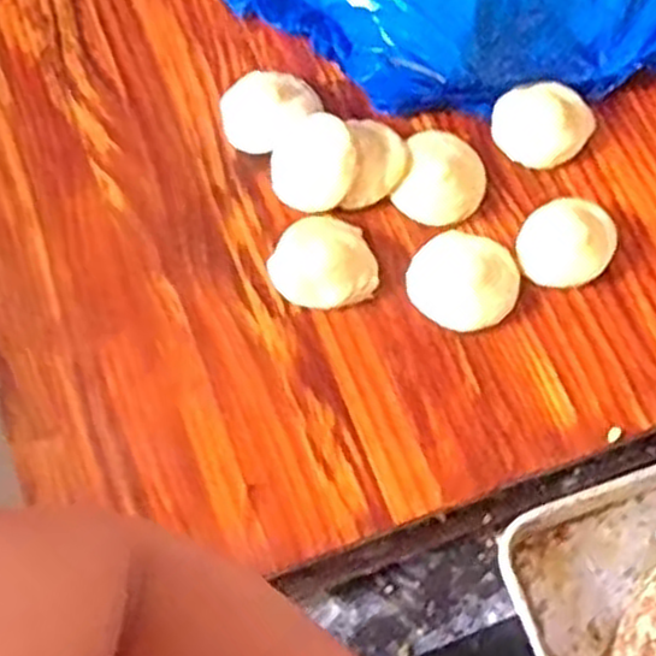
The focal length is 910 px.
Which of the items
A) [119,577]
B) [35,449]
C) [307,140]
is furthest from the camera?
[307,140]

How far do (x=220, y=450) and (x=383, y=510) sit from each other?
0.436 ft

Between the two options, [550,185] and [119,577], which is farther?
[550,185]

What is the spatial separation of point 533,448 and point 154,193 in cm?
38.2

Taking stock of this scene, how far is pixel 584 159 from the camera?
2.642 ft

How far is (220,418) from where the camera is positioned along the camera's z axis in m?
0.704

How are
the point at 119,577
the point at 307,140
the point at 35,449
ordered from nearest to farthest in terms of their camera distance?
the point at 119,577 < the point at 35,449 < the point at 307,140

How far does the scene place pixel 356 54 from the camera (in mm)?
799

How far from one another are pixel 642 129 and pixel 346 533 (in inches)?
17.91

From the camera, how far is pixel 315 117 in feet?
2.541

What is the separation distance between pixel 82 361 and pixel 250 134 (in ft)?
0.803

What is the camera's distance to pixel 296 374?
0.722m

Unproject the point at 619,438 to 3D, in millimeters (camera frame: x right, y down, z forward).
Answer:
(229, 87, 703)

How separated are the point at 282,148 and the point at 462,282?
0.639 ft

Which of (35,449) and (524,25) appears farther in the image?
(524,25)

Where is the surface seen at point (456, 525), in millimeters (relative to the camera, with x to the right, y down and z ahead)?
(102, 156, 708)

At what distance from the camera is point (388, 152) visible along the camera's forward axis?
772mm

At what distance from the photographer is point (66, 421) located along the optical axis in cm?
70.1

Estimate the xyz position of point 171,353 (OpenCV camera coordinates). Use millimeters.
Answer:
(-124, 20, 720)

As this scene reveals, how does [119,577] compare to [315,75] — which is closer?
[119,577]

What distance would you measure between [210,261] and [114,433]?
6.33 inches

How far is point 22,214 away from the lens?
30.24 inches

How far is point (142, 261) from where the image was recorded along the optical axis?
75.3cm
